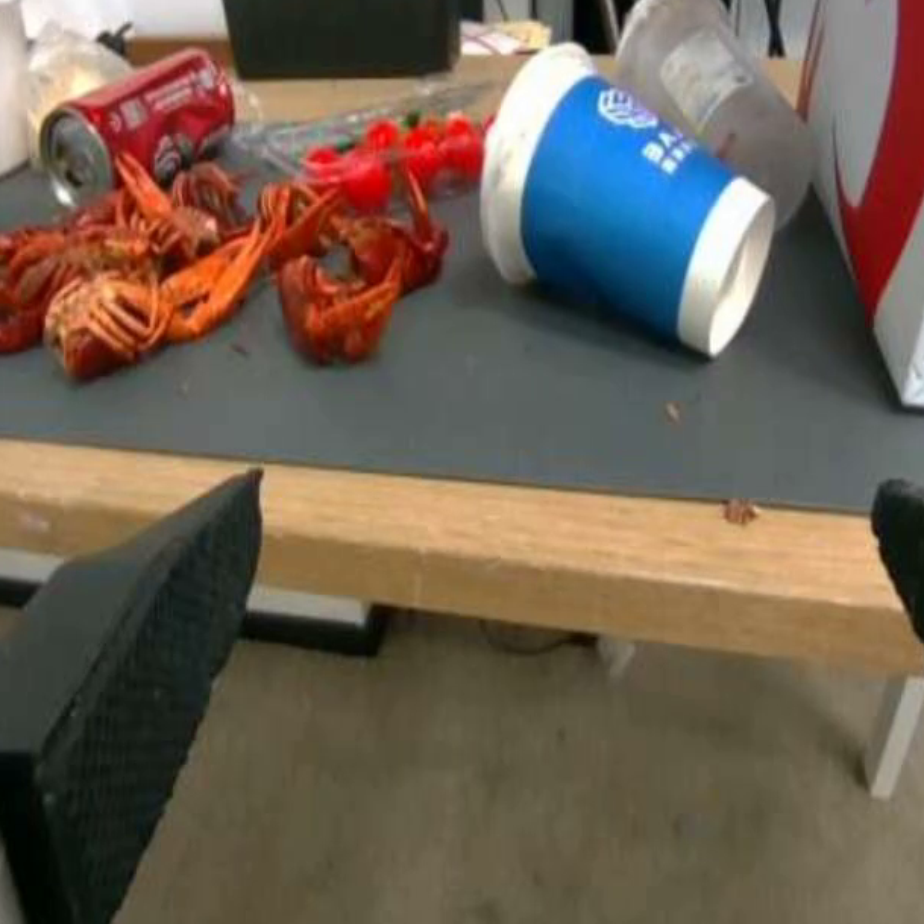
Operator: Give the depth of the blue paper cup relative to the camera. Report lengths in centimetres. Return JSON.
Robot: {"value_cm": 32.2}
Operator: Longest visible extent of the blue paper cup (centimetres)? Return JSON.
Robot: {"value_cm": 13.2}
Operator: What does the red soda can measure lengthwise (centimetres)? Return JSON.
Robot: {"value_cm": 14.1}
Operator: How far is the blue paper cup at column 604, row 205 from the red soda can at column 164, row 114 (centimetres)? Return JSON.
Robot: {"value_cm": 34.4}
